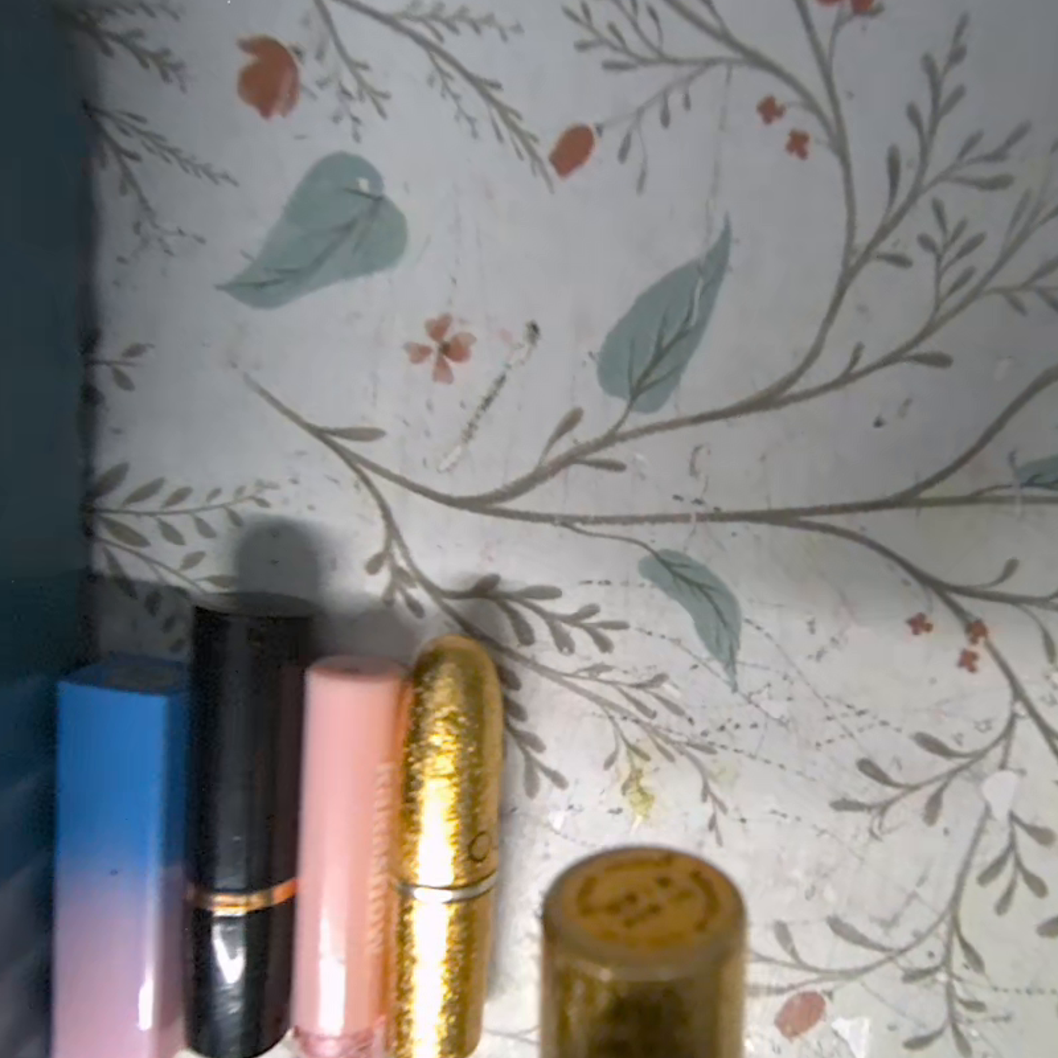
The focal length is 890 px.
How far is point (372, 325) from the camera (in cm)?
15.6
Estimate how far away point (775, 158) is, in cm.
14.7
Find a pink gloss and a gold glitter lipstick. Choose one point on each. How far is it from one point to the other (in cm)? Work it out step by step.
Pink gloss: at (359, 691), depth ~ 15.3 cm
Gold glitter lipstick: at (455, 696), depth ~ 15.1 cm
Offset in the image plane ~ 1.7 cm
Depth offset = 15.3 - 15.1 = 0.2 cm
Distance = sqrt(offset in the image plane**2 + depth offset**2) = sqrt(1.7**2 + 0.2**2) = 1.7 cm
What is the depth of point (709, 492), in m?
0.16
